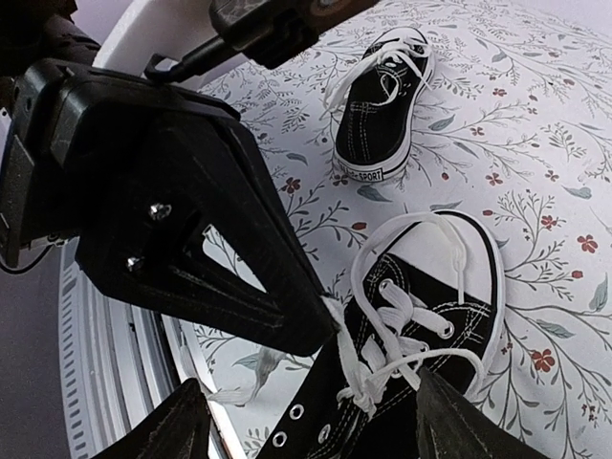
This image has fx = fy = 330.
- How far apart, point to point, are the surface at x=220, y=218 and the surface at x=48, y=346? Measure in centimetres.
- 35.9 cm
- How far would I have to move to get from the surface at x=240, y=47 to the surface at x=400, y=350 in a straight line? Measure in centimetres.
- 13.8 cm
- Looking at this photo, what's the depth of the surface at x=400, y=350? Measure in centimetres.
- 14.0 cm
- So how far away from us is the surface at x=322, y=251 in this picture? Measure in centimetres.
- 24.5 cm
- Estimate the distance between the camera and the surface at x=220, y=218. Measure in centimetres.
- 8.4 cm
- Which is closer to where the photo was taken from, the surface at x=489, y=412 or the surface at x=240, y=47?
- the surface at x=240, y=47
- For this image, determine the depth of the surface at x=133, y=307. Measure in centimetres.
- 27.0 cm
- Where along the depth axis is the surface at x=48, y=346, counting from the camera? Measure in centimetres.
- 27.3 cm
